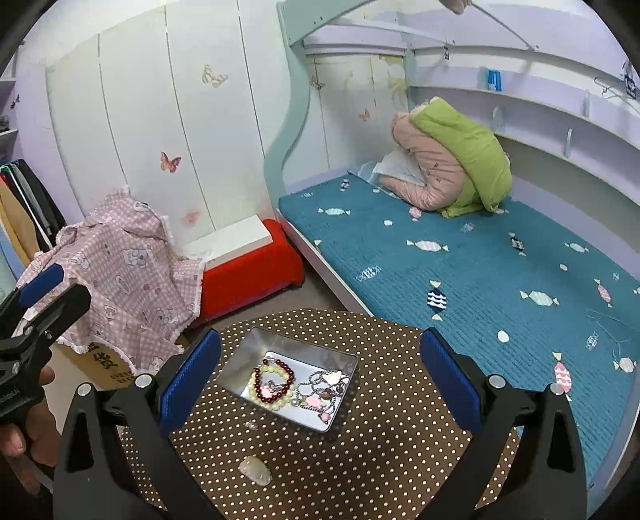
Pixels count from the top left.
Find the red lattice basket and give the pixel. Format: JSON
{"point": null}
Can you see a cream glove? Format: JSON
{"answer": false}
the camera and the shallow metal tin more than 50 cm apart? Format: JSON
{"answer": false}
